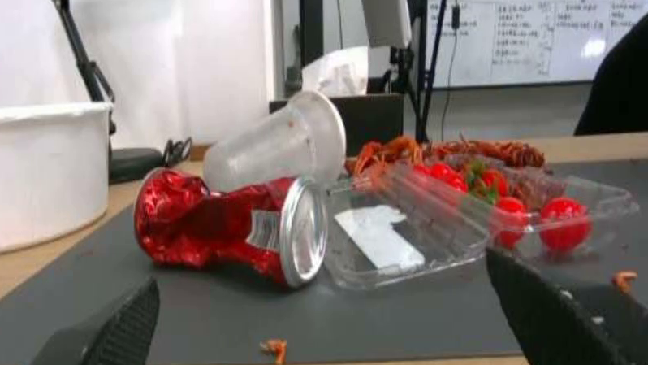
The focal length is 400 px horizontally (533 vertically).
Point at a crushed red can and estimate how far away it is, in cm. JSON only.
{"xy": [270, 226], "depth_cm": 24.8}
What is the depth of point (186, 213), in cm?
27.5
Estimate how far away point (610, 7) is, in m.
2.272
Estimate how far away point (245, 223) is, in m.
0.262
